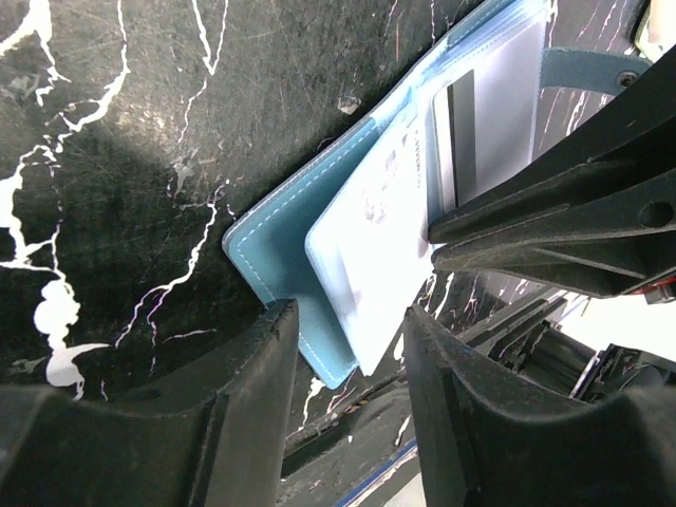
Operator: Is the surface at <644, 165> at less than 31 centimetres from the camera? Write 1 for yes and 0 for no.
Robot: 1
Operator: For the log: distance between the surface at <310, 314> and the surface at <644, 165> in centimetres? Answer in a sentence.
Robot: From the surface at <310, 314> to the surface at <644, 165> it is 12.6 centimetres.
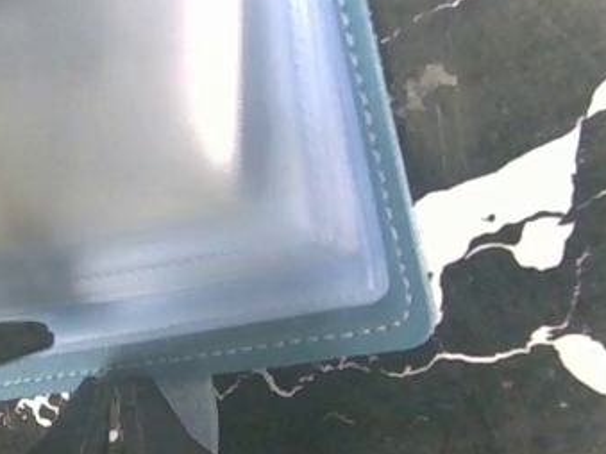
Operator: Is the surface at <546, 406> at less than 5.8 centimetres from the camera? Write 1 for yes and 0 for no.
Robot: 0
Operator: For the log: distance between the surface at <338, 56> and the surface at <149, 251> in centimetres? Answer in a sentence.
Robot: From the surface at <338, 56> to the surface at <149, 251> it is 4.2 centimetres.
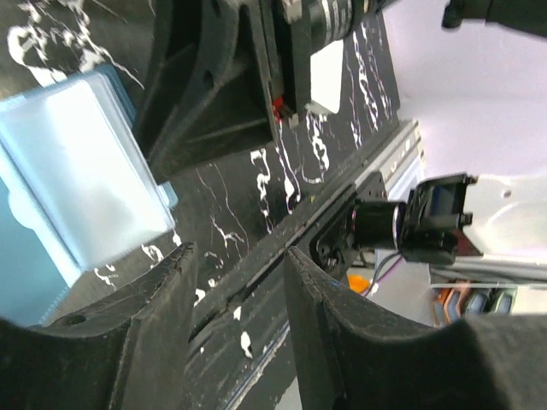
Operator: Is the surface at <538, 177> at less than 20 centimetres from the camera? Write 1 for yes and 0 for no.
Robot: 0
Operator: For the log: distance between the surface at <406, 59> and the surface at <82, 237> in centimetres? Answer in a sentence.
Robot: From the surface at <406, 59> to the surface at <82, 237> it is 59.4 centimetres.
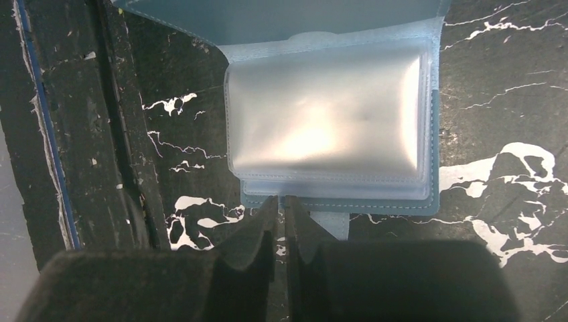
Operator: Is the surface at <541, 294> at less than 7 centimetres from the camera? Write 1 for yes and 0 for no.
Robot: 0
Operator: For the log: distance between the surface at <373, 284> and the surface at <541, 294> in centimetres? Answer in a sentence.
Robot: From the surface at <373, 284> to the surface at <541, 294> it is 15.1 centimetres.
